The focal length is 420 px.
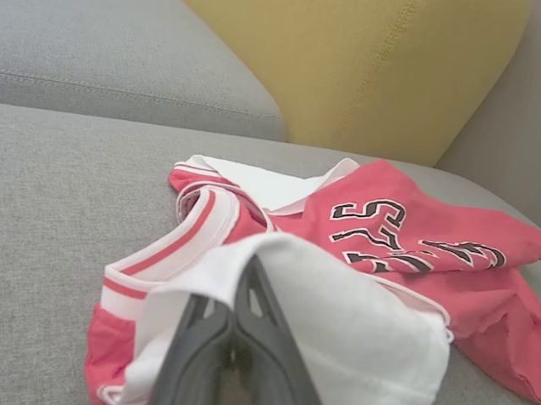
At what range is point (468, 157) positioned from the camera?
852 millimetres

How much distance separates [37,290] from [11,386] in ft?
0.17

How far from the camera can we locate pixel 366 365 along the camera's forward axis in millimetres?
130

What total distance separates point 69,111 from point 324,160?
321 mm

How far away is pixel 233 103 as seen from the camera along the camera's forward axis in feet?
2.13

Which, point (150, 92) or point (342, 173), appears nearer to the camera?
point (342, 173)

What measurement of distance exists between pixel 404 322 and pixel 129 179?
0.752 ft

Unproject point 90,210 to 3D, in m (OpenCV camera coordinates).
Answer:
(-0.115, 0.005, 0.256)

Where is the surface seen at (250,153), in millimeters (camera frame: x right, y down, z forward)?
(-22, -50, 434)

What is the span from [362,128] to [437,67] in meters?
0.14

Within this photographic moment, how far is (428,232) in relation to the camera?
34.1 centimetres

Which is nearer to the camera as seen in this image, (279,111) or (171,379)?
(171,379)

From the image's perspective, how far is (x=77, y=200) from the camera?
25.9 cm

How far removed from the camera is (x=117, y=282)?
160mm

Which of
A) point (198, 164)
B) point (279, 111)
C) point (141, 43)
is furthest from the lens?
point (279, 111)

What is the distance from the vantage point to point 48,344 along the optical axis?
0.578 feet

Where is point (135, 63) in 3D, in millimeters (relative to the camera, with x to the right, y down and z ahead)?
(-190, -195, 578)

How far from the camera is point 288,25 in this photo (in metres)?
0.81

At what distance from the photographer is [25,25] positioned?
20.63 inches

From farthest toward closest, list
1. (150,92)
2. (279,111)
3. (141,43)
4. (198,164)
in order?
(279,111) > (141,43) > (150,92) > (198,164)

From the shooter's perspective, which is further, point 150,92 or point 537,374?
point 150,92

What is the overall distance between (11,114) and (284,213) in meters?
0.24

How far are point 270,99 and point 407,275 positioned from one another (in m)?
0.53
